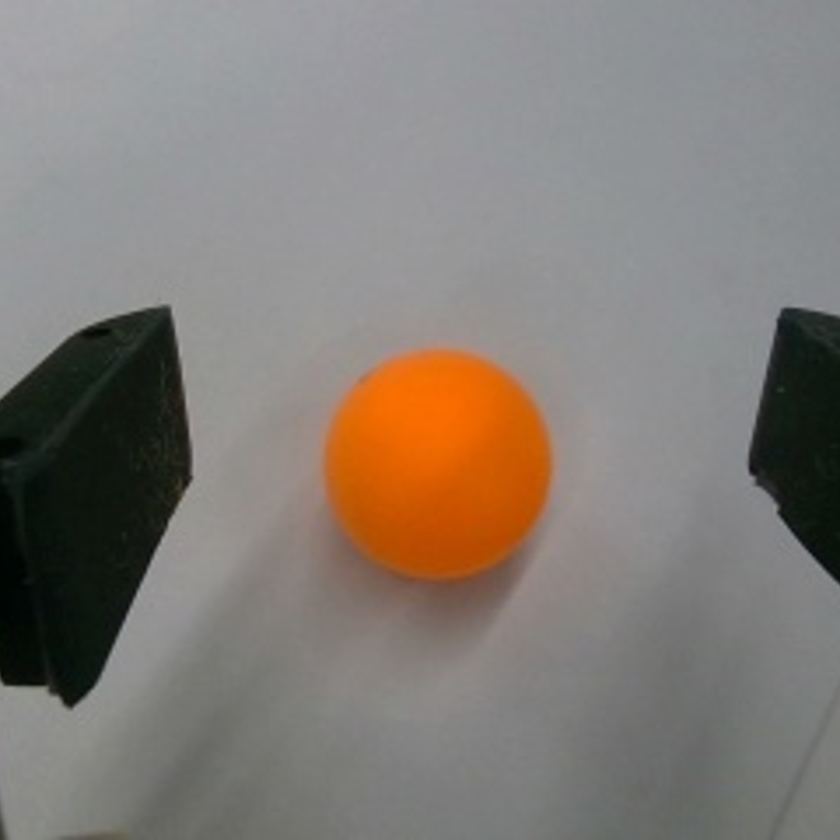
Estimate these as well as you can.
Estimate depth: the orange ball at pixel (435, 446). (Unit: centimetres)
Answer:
11.7 centimetres
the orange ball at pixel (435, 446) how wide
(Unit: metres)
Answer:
0.037 metres
